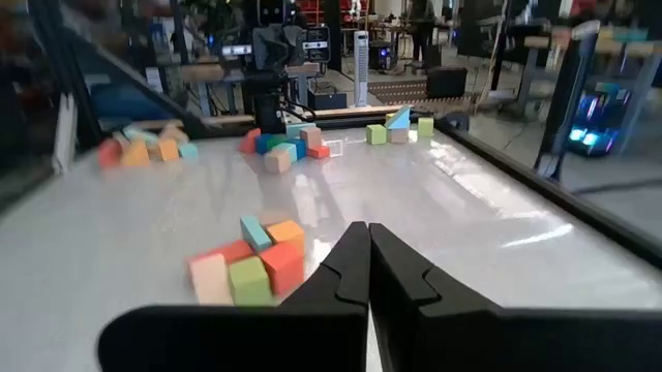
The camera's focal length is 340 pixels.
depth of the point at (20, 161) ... 641 mm
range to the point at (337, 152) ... 680 mm
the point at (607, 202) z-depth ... 1956 mm
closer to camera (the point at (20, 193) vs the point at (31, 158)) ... the point at (20, 193)
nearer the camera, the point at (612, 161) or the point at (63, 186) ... the point at (63, 186)
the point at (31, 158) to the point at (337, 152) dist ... 608 mm
